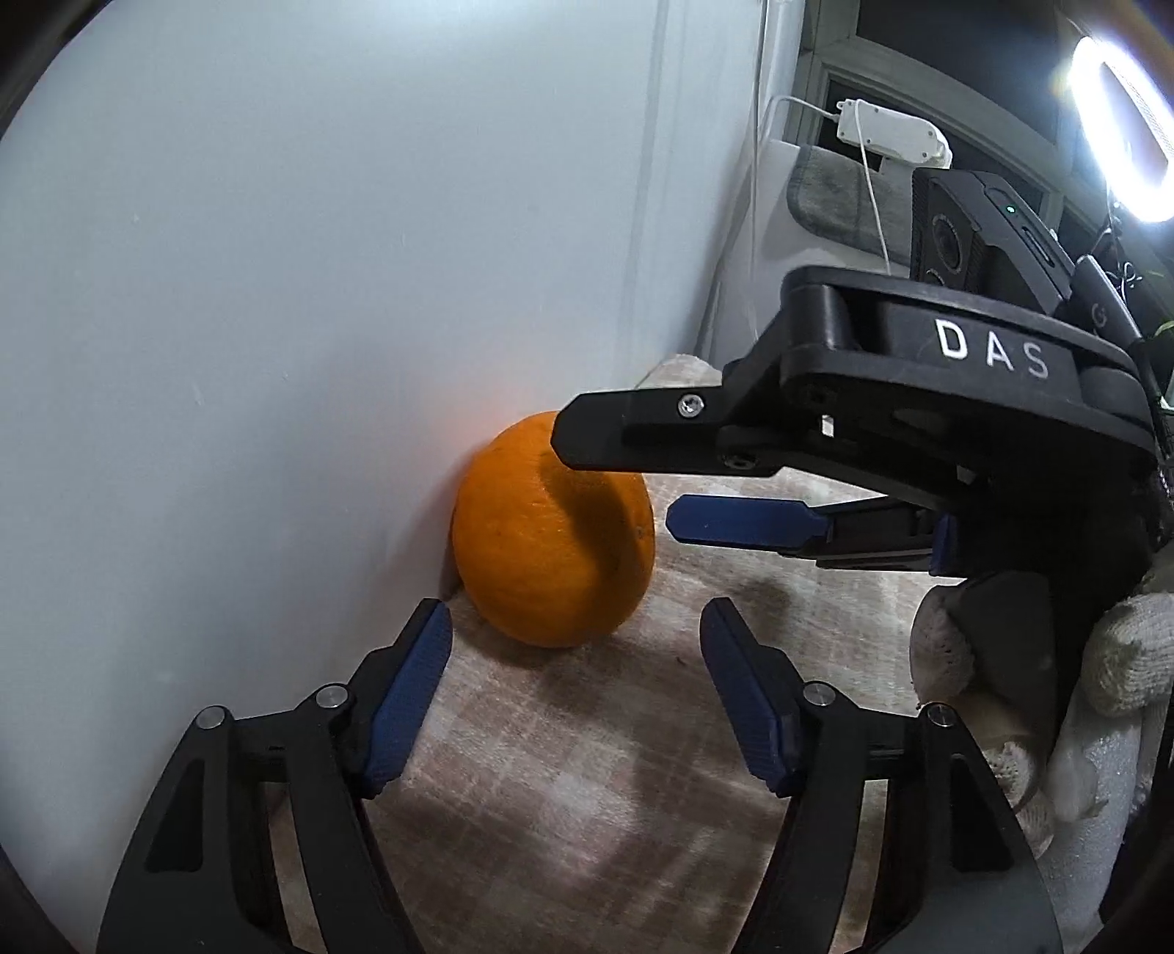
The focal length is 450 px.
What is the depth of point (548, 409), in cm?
16.8
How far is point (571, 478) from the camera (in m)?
0.109
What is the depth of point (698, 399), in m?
0.073
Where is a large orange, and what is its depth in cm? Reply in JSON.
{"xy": [552, 544], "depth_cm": 10.8}
